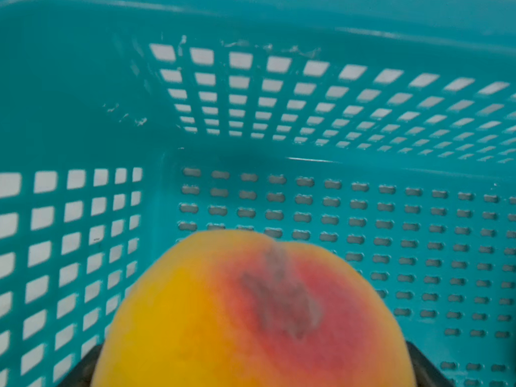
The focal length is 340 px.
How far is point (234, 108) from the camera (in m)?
0.13
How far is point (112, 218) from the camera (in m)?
0.14
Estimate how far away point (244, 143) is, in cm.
16.8
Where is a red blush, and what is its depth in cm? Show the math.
Location: (328, 326)
Opposite edges: (224, 274), (366, 355)
Span in the image = sqrt((366 - 224)^2 + (355 - 274)^2) = 163 px
Physical span ≈ 3.2 cm
Distance from the camera = focal length * physical span / span in the image = 340 * 3.2 / 163 = 6.7 cm
